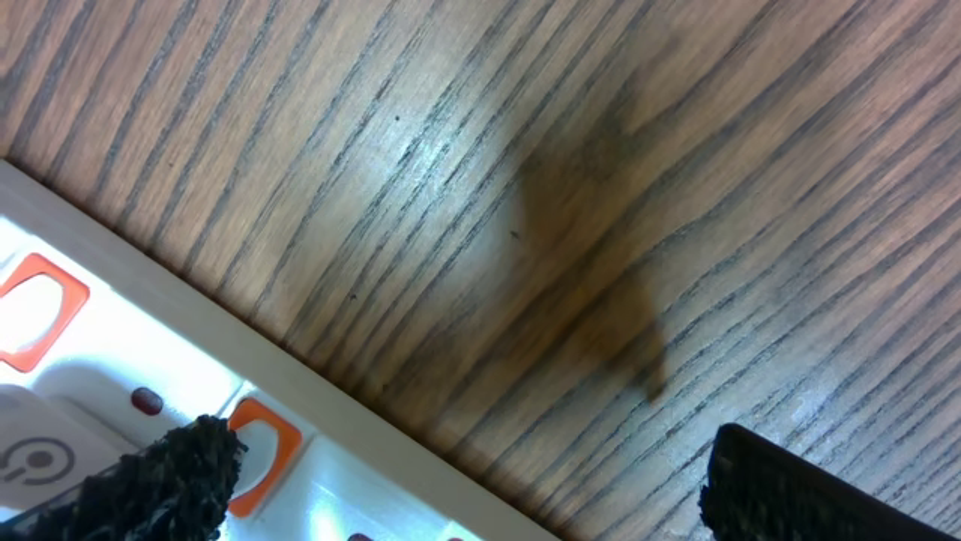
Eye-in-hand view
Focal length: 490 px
**Question:** Exercise: find the lateral displacement from the fingertips to the orange-red switch seen at (263, 450). In centimeters, please.
**Answer:** 4.5 cm to the left.

**Question:** How far away along the pointing direction is the socket strip seen at (90, 361) from the gripper fingertips in centimeters?
**Answer:** Approx. 1.0 cm.

**Question:** How do I reposition the tool tip sideways and up or down so it's aimed at the socket strip seen at (90, 361) in centimeters?
**Answer:** 8.0 cm to the left / 1.2 cm up.

**Question:** Estimate depth: the orange-red switch seen at (263, 450). In centimeters, please.
**Answer:** Approx. 10.3 cm.

